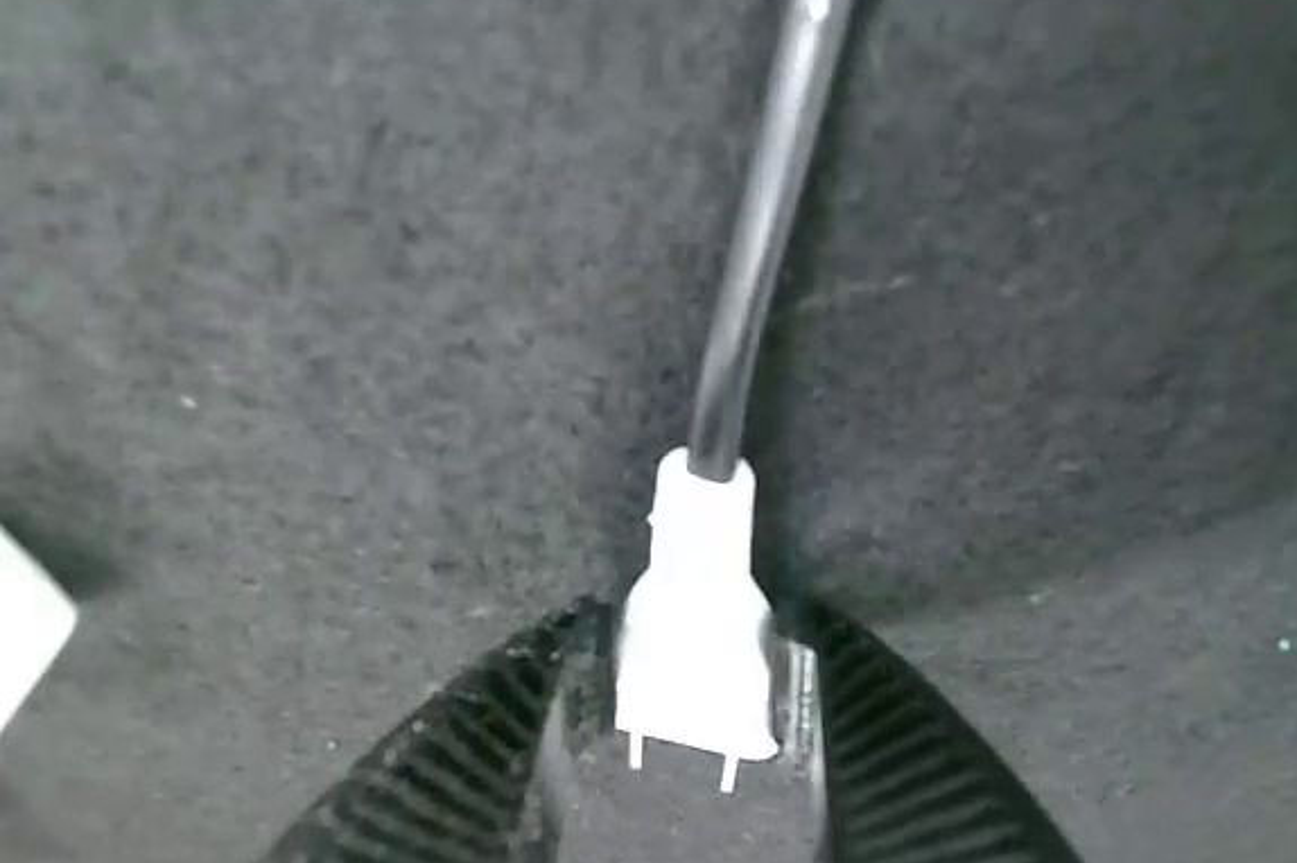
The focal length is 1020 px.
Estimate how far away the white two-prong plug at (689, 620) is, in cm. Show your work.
Actual size ≈ 1.7 cm
Edges: (622, 625), (769, 615)
Size in pixels = √((769 - 622)² + (625 - 615)²) = 147 px
Distance from the camera = focal length × actual size / size in pixels = 1020 × 1.7 / 147 = 11.8 cm
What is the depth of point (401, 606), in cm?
12.8
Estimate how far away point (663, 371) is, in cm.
10.1
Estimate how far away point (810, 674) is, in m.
0.113
